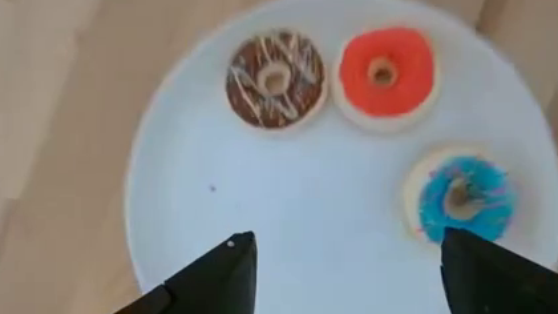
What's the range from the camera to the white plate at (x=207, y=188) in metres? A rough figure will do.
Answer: 0.22
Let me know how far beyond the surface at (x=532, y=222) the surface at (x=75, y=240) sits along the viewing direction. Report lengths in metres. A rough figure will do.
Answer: 0.05
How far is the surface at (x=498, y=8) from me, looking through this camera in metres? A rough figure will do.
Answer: 0.21
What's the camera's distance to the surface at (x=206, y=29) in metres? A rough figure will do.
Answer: 0.23
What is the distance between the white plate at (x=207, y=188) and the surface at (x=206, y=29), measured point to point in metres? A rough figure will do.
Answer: 0.08
